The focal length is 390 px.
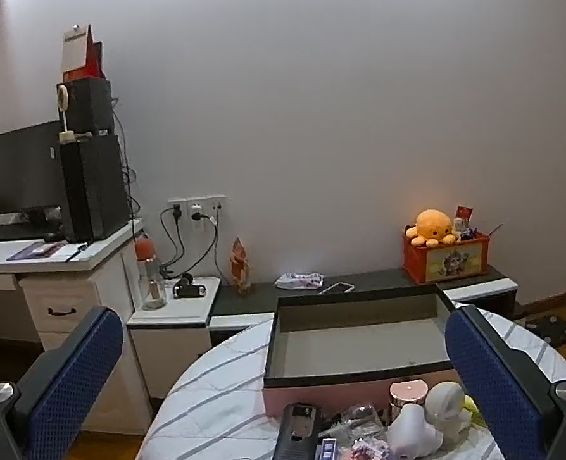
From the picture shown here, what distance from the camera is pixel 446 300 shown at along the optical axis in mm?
583

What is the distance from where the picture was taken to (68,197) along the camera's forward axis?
121.3cm

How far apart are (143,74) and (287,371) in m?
1.351

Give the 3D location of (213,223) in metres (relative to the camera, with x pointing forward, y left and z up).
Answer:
(1.582, 0.286, 0.027)

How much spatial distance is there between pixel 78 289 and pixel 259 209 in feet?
2.582

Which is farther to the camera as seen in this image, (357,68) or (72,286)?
(357,68)

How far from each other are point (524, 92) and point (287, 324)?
1597 mm

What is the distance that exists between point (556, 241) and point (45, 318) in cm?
229.2

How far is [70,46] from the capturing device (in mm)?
1182

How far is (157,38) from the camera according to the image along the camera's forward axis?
1394mm

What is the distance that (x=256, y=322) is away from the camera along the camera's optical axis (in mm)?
1322

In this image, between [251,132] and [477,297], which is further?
[251,132]

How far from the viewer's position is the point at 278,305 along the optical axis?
2.119ft

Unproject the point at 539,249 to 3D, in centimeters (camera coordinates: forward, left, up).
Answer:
(167.9, -130.4, -12.8)

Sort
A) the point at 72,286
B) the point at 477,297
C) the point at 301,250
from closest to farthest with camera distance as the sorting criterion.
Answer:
1. the point at 72,286
2. the point at 477,297
3. the point at 301,250

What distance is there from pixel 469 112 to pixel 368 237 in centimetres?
70.8

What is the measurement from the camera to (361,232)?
1623 millimetres

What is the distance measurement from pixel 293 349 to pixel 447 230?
1058 millimetres

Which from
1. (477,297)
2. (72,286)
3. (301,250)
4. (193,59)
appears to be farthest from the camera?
(301,250)

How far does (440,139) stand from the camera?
153.2cm

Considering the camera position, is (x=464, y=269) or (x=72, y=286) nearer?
(x=72, y=286)

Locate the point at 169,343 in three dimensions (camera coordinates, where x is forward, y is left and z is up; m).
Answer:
(1.308, 0.400, -0.407)

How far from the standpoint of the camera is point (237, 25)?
1392mm
